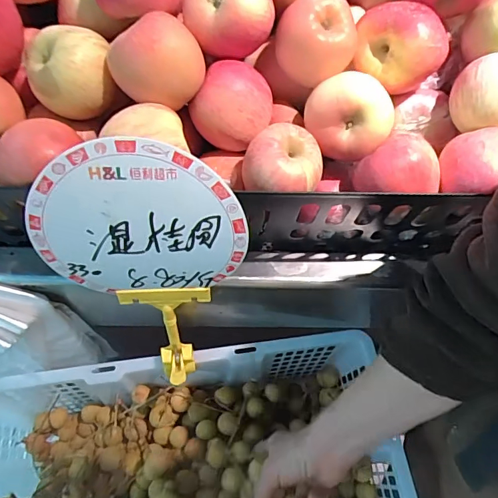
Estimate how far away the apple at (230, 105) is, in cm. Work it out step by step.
Edges: (231, 59), (231, 152)
Real span ~ 8.2 cm
Apparent span = 152 - 59 = 93 px
Focal length ~ 430 px
Distance from the camera = focal length * real span / apparent span = 430 * 8.2 / 93 = 37.9 cm
